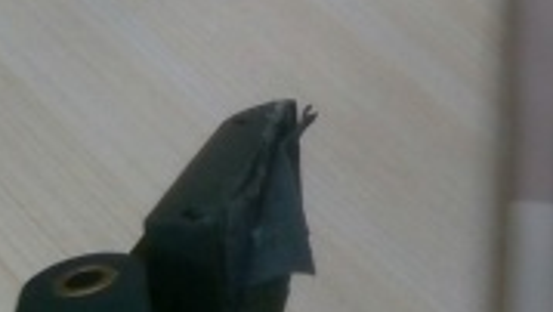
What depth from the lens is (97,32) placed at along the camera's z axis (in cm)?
22.7

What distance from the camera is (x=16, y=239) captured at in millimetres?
206

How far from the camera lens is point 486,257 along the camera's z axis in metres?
0.190

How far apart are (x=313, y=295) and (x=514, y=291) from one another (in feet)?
0.182

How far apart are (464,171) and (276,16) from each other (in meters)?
0.080

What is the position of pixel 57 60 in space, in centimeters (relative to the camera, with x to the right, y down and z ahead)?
(-6.6, -3.0, 22.5)

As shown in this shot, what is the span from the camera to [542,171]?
0.188 metres

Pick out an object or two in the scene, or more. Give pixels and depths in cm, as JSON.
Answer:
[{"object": "handle", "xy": [542, 41], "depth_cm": 20.1}]

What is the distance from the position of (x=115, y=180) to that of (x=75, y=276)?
0.454ft

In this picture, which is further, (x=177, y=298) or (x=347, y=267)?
(x=347, y=267)

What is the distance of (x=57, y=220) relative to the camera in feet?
0.679

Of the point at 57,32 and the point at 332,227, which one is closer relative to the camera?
the point at 332,227

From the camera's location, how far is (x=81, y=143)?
0.703 feet

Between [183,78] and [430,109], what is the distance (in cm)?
7.8

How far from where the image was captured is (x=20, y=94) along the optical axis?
0.222m

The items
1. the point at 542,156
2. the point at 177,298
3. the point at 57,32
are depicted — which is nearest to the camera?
the point at 177,298

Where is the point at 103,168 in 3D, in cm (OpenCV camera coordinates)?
(-4.9, 0.3, 21.1)

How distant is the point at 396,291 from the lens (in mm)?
190
